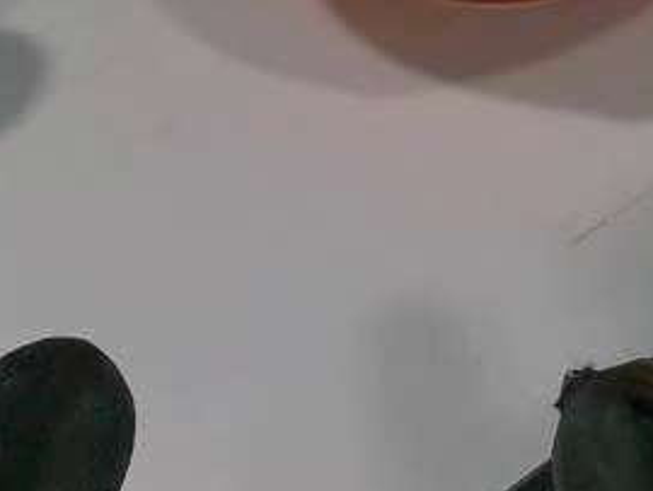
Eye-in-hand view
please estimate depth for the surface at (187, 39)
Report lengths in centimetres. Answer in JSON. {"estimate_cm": 34}
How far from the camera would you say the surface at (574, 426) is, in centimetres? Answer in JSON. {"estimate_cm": 10}
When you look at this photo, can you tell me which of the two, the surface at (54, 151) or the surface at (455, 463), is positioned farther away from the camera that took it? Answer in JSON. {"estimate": "surface at (54, 151)"}
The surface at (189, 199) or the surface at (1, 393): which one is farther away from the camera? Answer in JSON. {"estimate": "surface at (189, 199)"}
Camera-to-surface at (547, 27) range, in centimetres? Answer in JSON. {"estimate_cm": 31}
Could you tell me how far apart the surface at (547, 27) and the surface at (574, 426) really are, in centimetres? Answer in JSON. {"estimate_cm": 23}
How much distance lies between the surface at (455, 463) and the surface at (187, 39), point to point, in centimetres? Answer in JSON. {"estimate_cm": 19}
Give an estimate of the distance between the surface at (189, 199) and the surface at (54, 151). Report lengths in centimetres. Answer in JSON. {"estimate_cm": 5}
